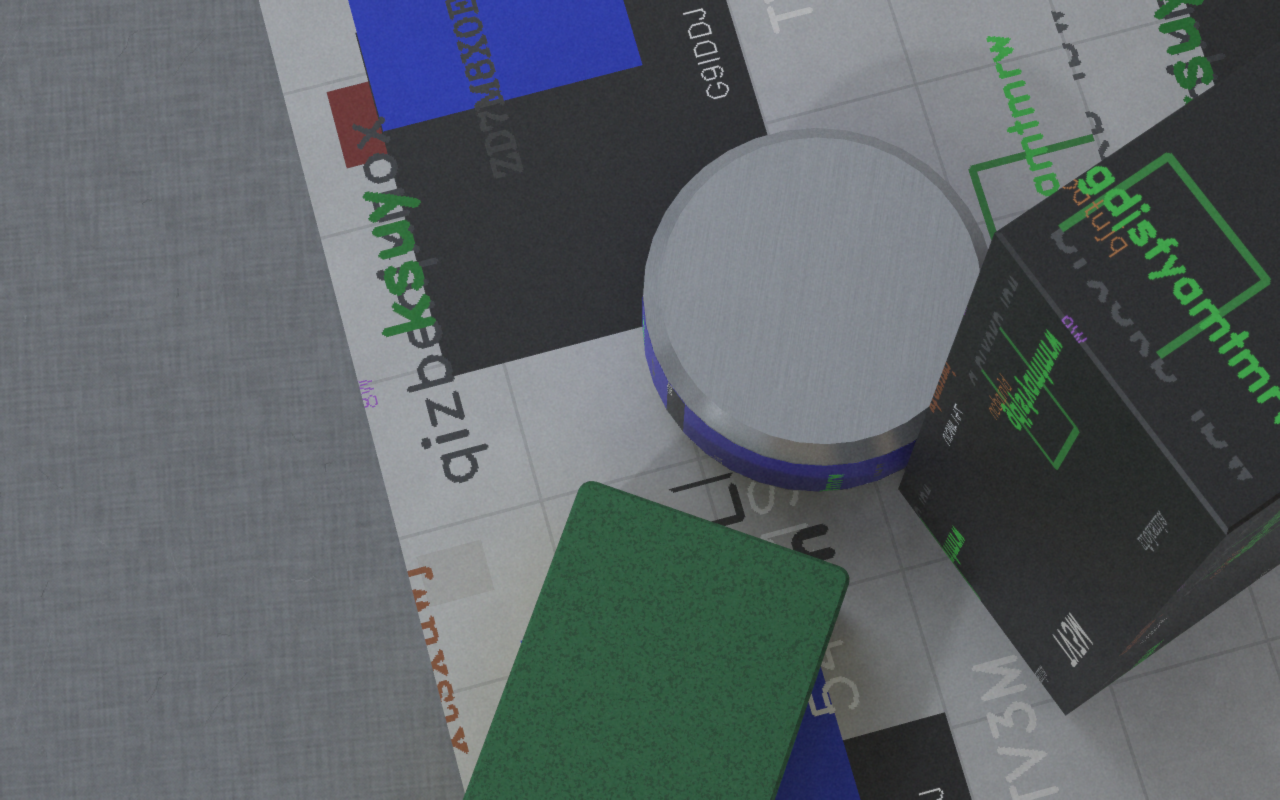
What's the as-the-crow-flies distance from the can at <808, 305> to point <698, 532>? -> 62 mm
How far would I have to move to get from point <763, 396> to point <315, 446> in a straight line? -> 116 mm
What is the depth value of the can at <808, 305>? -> 687 mm
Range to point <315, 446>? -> 715 mm
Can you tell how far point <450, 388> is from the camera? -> 718 mm
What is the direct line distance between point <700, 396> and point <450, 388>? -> 71 mm
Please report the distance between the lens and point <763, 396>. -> 681 mm
